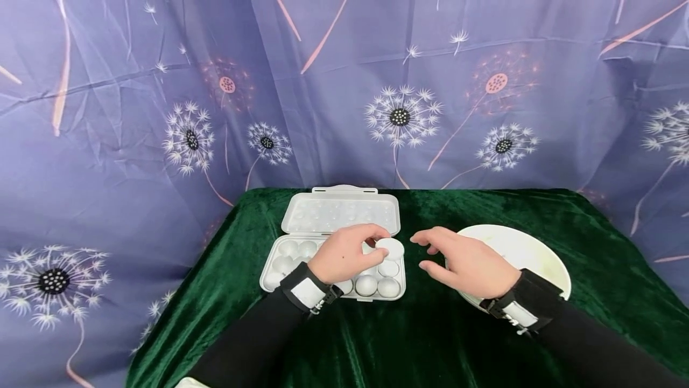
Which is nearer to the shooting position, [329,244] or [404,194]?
[329,244]

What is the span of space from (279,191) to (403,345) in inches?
22.91

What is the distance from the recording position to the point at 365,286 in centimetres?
51.2

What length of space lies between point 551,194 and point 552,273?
0.36 m

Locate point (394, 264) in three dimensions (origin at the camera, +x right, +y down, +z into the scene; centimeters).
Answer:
(11.6, 17.0, 55.6)

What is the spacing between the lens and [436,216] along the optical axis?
26.89 inches

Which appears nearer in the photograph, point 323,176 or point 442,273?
point 442,273

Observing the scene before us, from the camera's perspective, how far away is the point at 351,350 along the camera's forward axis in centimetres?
45.4

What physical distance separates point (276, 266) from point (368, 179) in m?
0.37

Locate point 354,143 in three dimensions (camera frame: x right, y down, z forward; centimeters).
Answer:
(3.5, -14.5, 67.2)

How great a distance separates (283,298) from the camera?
1.176 feet

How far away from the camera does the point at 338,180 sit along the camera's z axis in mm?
784

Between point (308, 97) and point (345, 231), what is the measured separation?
1.198 ft

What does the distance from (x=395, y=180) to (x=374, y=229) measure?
371 mm

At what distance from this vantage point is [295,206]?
0.72 meters

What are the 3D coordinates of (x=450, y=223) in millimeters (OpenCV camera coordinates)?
(280, 86, 658)

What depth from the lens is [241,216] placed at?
0.76 meters

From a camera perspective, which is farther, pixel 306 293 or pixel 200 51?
pixel 200 51

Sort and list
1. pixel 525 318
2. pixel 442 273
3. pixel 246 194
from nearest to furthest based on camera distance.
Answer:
pixel 525 318, pixel 442 273, pixel 246 194

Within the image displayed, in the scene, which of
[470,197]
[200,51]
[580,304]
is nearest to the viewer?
[580,304]

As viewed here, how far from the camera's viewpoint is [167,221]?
0.49 metres

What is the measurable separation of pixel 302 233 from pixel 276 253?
0.08 m

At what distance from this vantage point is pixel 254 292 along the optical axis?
56.6 centimetres
